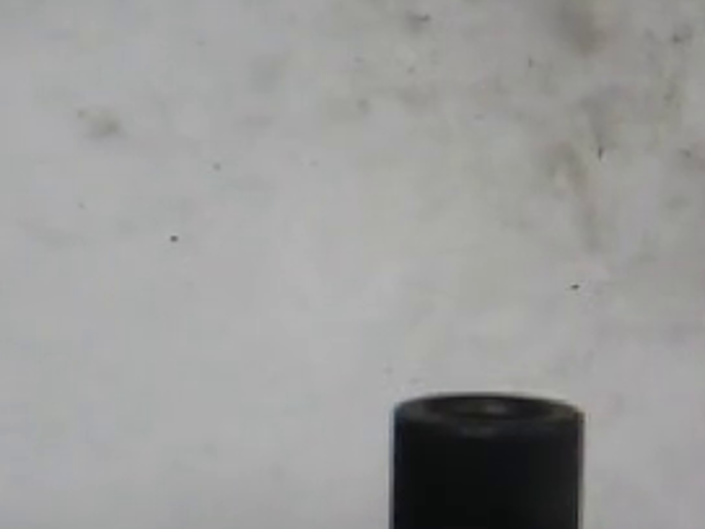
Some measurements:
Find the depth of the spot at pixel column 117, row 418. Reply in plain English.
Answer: From the viewpoint of this photo, the spot at pixel column 117, row 418 is 33.7 cm away.
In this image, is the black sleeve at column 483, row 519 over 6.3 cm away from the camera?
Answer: Yes
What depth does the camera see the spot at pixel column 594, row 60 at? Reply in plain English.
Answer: As far as I can tell, the spot at pixel column 594, row 60 is 35.9 cm from the camera.
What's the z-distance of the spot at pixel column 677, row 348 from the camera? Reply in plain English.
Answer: The camera sees the spot at pixel column 677, row 348 at a depth of 35.1 cm.
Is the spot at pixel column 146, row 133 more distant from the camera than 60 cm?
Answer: No
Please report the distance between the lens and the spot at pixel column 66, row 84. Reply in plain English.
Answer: In this image, the depth of the spot at pixel column 66, row 84 is roughly 34.6 cm.
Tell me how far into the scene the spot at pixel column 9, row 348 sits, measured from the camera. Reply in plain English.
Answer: Seen from the camera, the spot at pixel column 9, row 348 lies at a depth of 33.7 cm.
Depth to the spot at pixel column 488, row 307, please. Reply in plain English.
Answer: Looking through the camera, the spot at pixel column 488, row 307 is about 34.8 cm away.
